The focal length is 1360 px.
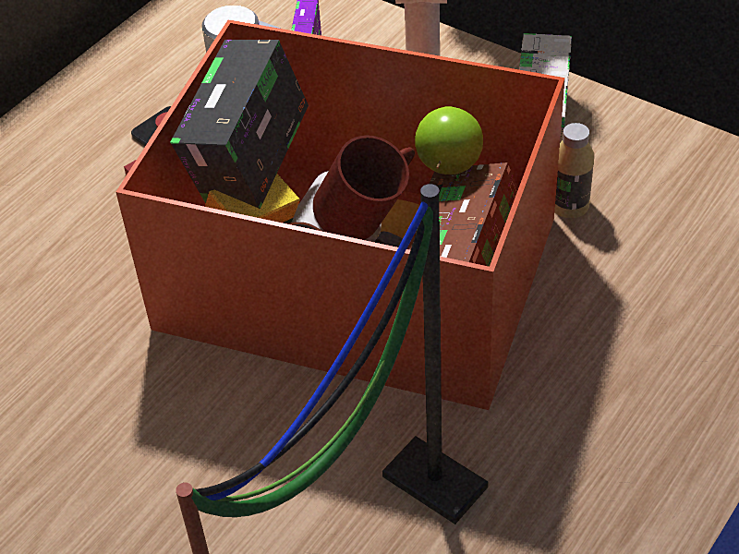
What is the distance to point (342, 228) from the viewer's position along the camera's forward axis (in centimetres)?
147.2

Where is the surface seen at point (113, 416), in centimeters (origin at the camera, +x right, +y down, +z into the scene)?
(-27.8, 15.2, 147.3)

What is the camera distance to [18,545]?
4.491 ft

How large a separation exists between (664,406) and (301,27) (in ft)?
2.364

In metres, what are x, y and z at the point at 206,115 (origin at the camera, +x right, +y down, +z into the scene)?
(-0.170, -0.168, 1.414)

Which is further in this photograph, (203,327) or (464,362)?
(203,327)

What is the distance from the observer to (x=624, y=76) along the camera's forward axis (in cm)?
206.1

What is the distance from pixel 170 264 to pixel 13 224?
1.074 ft

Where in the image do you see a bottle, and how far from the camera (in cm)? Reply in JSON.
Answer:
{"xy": [574, 172], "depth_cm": 158.8}

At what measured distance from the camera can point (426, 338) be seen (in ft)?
3.991

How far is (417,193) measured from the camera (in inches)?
66.15

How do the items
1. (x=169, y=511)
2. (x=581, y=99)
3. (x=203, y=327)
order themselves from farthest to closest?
1. (x=581, y=99)
2. (x=203, y=327)
3. (x=169, y=511)

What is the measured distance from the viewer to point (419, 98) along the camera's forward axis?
1.565m

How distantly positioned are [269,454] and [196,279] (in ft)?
1.373

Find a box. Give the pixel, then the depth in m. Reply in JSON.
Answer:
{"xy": [241, 121], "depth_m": 1.400}

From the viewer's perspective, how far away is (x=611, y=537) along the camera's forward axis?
1343mm

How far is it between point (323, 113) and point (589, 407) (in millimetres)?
481

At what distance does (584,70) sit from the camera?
210.3 cm

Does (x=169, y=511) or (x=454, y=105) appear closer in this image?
(x=169, y=511)
